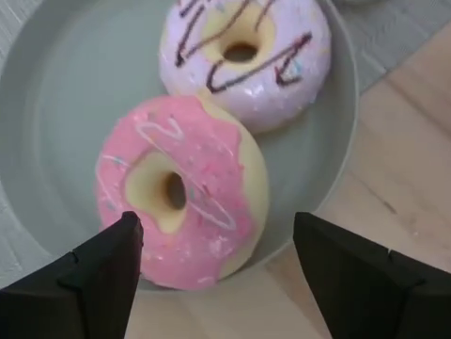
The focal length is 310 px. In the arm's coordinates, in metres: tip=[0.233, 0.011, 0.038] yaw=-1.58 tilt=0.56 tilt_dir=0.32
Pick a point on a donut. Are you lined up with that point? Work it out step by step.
Donut: at (179, 146)
Going straight down, the gripper lands at: (221, 223)
Offset right in the picture ≈ -0.015 m
Offset up in the picture ≈ 0.030 m
Picture right, in the arm's axes = (cos(yaw), sin(yaw)) = (cos(-1.58), sin(-1.58)) = (-0.009, -1.000)
Picture up, in the arm's axes = (-sin(yaw), cos(yaw)) = (1.000, -0.009)
Move = offset right × picture right + offset up × picture up = -0.015 × (-0.009, -1.000) + 0.030 × (1.000, -0.009) = (0.030, 0.015) m
Goal = tip + move = (0.233, 0.011) + (0.030, 0.015) = (0.263, 0.026) m
Distance to move = √(0.030² + 0.015²) = 0.034 m
Lined up (within 0.02 m)? 0.034 ≥ 0.02, so no
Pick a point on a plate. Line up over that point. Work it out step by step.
Plate: at (79, 75)
Going straight down, the gripper lands at: (221, 223)
Offset right in the picture ≈ -0.091 m
Offset up in the picture ≈ 0.090 m
Picture right, in the arm's axes = (cos(yaw), sin(yaw)) = (cos(-1.58), sin(-1.58)) = (-0.009, -1.000)
Picture up, in the arm's axes = (-sin(yaw), cos(yaw)) = (1.000, -0.009)
Move = offset right × picture right + offset up × picture up = -0.091 × (-0.009, -1.000) + 0.090 × (1.000, -0.009) = (0.091, 0.090) m
Goal = tip + move = (0.233, 0.011) + (0.091, 0.090) = (0.324, 0.101) m
Distance to move = √(0.091² + 0.090²) = 0.128 m
Already lined up (within 0.02 m)? 0.128 ≥ 0.02, so no
